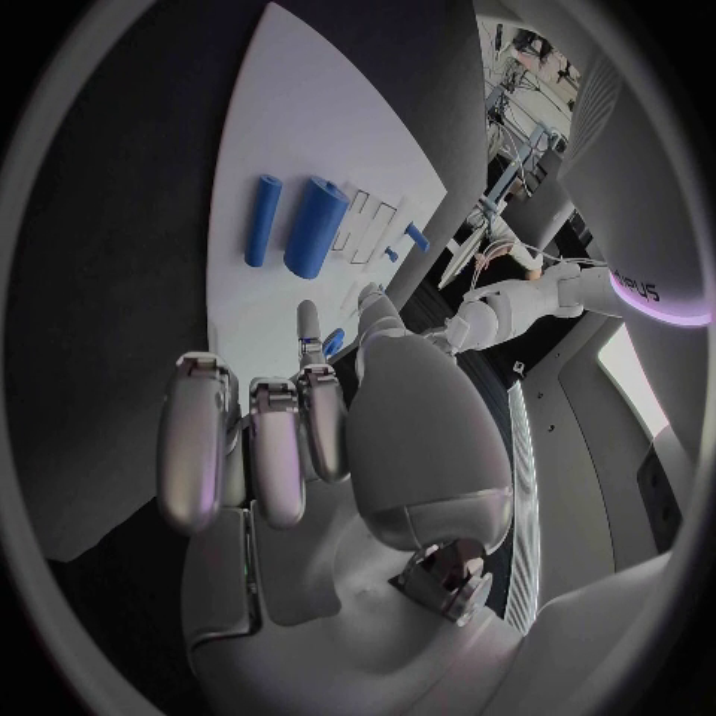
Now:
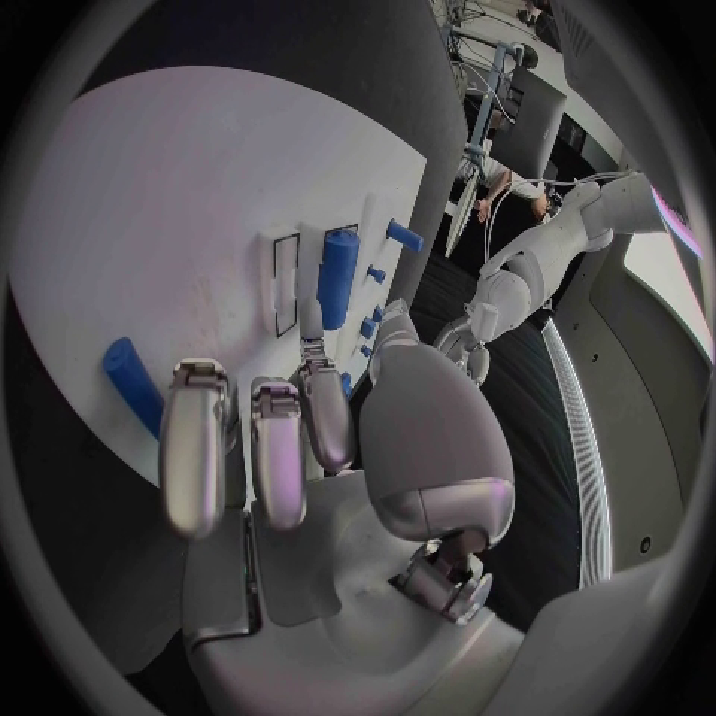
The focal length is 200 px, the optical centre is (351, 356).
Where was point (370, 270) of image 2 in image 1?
[387, 250]
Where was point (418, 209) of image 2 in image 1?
[430, 227]
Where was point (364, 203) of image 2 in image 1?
[400, 200]
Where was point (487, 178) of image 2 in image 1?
[492, 234]
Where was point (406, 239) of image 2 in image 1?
[418, 239]
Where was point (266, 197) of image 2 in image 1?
[360, 163]
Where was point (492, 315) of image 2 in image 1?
[464, 328]
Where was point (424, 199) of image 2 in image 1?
[436, 222]
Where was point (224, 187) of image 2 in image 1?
[349, 144]
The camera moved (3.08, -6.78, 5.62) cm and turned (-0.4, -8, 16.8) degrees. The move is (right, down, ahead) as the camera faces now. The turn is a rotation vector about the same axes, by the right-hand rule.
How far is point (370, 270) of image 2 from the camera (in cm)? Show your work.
Match in image 1: (387, 250)
Lens distortion: too large to triangulate
Depth: about 21.2 cm
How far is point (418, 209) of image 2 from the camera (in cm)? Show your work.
Match in image 1: (430, 227)
Lens distortion: too large to triangulate
Depth: about 31.0 cm
